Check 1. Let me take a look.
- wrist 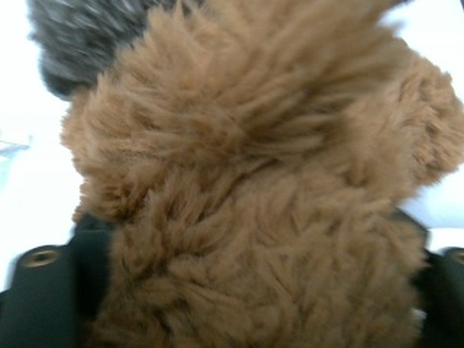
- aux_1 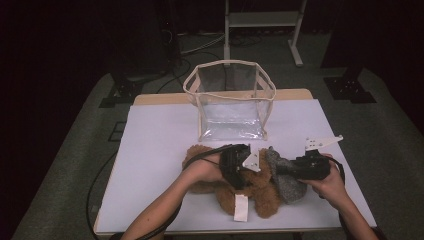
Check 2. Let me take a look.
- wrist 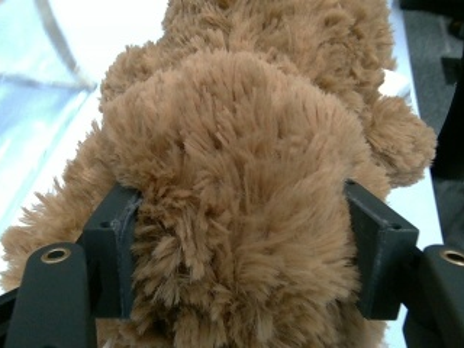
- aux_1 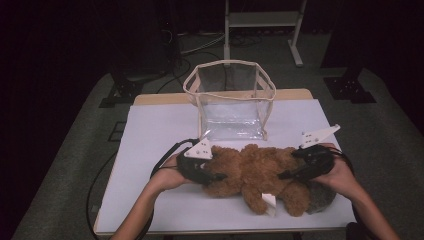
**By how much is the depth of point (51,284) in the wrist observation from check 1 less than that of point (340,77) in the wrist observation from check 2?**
2.5 inches

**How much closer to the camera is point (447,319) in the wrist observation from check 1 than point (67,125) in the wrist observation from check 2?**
8.3 inches

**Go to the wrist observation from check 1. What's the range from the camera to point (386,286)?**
2.8 inches

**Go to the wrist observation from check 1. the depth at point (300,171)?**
3.1 inches

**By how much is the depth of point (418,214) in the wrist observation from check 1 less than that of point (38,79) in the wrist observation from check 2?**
5.0 inches

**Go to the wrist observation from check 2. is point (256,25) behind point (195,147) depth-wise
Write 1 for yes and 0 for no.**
1

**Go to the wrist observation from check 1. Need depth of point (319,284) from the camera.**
2.7 inches

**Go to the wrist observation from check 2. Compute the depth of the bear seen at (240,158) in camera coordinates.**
2.7 inches

